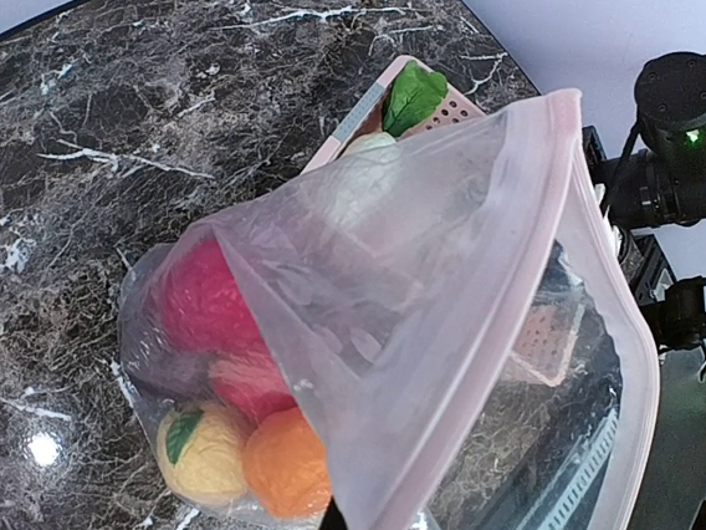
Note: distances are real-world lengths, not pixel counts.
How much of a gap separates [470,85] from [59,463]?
63.0 cm

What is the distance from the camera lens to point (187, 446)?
24.4 cm

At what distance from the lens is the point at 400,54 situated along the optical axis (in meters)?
0.502

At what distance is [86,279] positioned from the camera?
30.2 centimetres

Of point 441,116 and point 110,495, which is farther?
point 441,116

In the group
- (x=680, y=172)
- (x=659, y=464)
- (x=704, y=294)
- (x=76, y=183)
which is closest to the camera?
(x=680, y=172)

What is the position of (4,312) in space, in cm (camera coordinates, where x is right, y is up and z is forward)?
(-28.4, -4.0, 26.6)

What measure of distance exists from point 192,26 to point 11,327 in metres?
0.353

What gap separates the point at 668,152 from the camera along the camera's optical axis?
0.647 feet

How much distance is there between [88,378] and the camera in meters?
0.284

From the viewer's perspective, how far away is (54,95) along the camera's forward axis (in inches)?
12.61

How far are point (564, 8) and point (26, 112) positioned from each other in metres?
0.735

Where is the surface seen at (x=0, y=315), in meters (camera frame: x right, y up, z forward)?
(-0.287, -0.042, 0.264)

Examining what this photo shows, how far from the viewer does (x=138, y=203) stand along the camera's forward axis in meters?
0.334

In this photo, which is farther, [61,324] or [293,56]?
[293,56]

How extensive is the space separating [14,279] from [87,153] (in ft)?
0.423

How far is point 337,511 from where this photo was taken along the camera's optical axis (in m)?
0.072

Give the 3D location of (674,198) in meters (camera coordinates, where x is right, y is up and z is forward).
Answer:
(0.222, 0.045, 0.234)

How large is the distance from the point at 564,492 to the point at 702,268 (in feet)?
1.618

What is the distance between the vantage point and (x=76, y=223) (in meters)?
0.308

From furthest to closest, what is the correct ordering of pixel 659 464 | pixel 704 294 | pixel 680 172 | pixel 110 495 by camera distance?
pixel 659 464 > pixel 704 294 > pixel 110 495 > pixel 680 172

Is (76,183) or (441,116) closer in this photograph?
(76,183)
